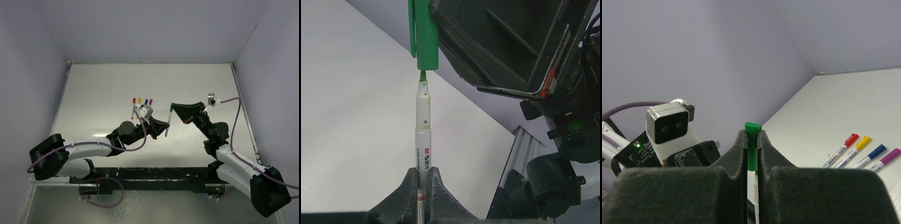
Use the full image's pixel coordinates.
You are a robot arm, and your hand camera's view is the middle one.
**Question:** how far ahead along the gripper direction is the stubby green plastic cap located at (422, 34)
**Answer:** 0.027 meters

